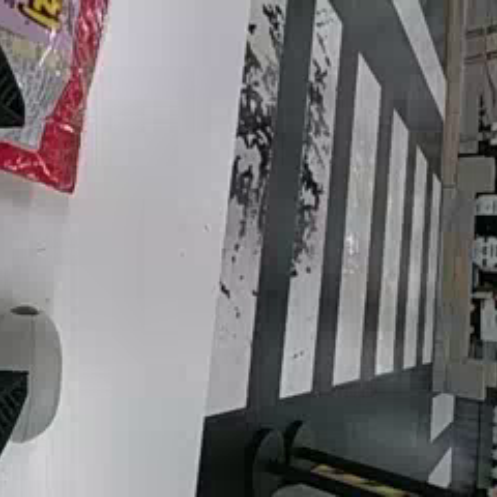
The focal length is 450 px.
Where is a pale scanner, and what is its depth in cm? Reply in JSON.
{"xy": [27, 353], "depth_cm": 24.3}
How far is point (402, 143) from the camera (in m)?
4.061
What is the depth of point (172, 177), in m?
0.409
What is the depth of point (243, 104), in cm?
191.6
